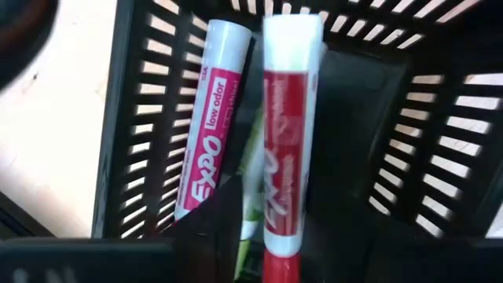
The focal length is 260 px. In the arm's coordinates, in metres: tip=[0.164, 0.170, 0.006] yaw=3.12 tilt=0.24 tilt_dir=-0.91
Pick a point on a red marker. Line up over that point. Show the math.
Red marker: at (284, 149)
Going straight down, the gripper lands at: (276, 188)
Gap right in the picture ≈ 0.004 m
Gap up in the picture ≈ 0.020 m
Picture right, in the arm's axes = (cos(yaw), sin(yaw)) = (cos(3.12), sin(3.12)) = (-1.000, 0.022)
Picture up, in the arm's axes = (-sin(yaw), cos(yaw)) = (-0.022, -1.000)
Move = gap right × picture right + gap up × picture up = 0.004 × (-1.000, 0.022) + 0.020 × (-0.022, -1.000) = (-0.004, -0.020) m
Goal = tip + move = (0.164, 0.170) + (-0.004, -0.020) = (0.160, 0.150) m
Distance to move = √((-0.004)² + (-0.020)²) = 0.02040 m
Lined up before the move (within 0.02 m)? 0.02040 ≥ 0.02, so no
